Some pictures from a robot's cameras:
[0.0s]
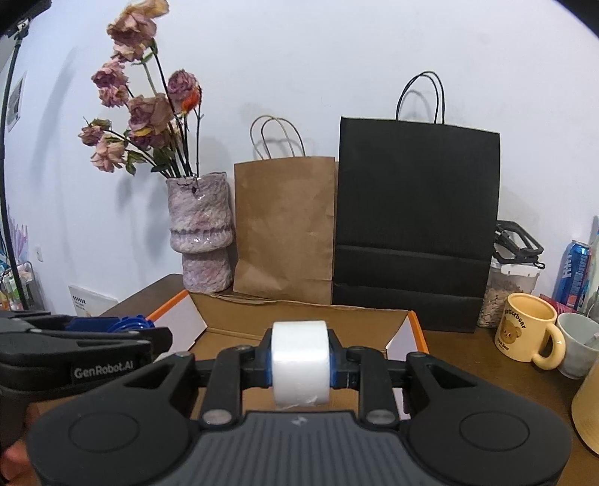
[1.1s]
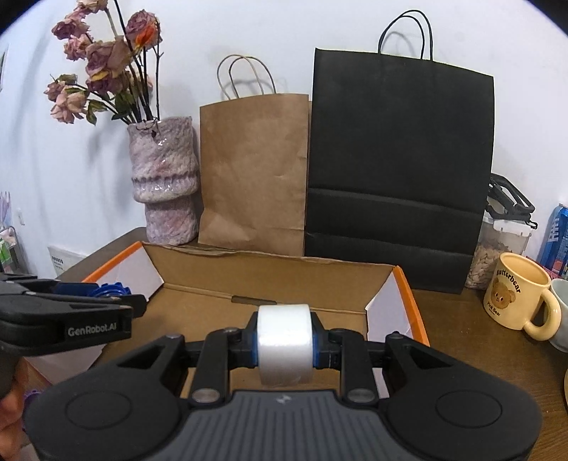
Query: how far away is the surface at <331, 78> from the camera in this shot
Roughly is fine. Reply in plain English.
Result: The surface at <331, 78> sits about 283 mm away.
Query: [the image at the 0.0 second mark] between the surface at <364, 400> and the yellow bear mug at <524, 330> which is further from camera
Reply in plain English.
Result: I think the yellow bear mug at <524, 330>.
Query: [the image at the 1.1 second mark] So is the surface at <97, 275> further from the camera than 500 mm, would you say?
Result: no
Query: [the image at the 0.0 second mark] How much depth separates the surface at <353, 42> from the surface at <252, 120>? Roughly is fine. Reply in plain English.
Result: It's 115 mm farther away.
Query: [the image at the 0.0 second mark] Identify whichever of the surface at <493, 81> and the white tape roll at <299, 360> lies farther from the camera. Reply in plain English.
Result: The surface at <493, 81> is deeper.
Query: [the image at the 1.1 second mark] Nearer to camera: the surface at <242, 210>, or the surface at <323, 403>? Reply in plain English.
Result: That would be the surface at <323, 403>.
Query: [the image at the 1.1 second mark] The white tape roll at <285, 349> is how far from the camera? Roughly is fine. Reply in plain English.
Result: Maybe 100 mm.
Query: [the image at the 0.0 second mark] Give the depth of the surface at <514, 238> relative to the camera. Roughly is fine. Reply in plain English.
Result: Close to 389 mm.
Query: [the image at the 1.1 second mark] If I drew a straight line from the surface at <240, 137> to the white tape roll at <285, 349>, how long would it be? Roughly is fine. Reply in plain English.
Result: I'd say 385 mm.
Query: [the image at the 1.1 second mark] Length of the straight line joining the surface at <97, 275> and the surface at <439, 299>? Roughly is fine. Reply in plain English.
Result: 450 mm or so.
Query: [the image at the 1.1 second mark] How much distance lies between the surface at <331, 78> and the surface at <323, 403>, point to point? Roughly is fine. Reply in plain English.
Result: Straight line: 355 mm.
